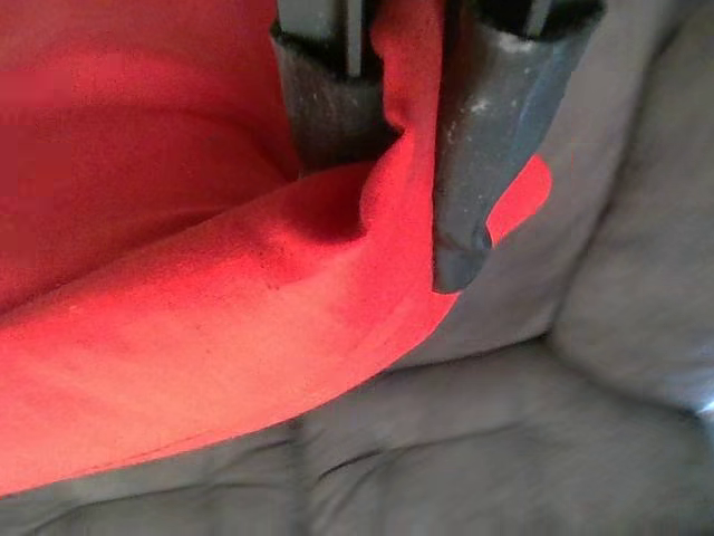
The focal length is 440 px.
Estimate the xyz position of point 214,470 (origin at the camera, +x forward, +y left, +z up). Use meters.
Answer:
(0.791, 0.262, -0.358)

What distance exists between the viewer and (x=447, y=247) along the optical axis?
71mm

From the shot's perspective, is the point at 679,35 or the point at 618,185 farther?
the point at 618,185

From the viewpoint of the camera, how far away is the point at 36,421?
79 millimetres

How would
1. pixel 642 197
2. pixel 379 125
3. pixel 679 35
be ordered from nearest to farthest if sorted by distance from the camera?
1. pixel 379 125
2. pixel 679 35
3. pixel 642 197

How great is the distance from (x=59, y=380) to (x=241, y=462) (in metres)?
0.799

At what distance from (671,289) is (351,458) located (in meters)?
0.530

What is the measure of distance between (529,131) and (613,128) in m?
0.469

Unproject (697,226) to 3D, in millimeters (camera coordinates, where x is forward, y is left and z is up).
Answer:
(439, -342, 47)

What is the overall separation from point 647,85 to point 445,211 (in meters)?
0.472

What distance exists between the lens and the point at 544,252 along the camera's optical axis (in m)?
0.549

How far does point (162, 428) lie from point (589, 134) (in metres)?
0.480

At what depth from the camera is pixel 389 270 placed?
6.4cm

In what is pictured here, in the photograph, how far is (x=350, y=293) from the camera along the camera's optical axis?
0.207 ft

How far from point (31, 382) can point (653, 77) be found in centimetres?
51.5

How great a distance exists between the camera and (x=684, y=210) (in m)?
0.437

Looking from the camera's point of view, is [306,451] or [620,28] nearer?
[620,28]

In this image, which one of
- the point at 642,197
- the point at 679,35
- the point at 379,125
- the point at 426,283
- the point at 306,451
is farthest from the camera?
the point at 306,451

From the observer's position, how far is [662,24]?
0.399 metres

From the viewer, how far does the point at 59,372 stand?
7.5 centimetres

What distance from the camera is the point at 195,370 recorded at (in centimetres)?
7.2

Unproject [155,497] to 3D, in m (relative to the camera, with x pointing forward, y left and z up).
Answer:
(0.789, 0.369, -0.406)

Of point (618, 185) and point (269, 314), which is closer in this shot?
point (269, 314)
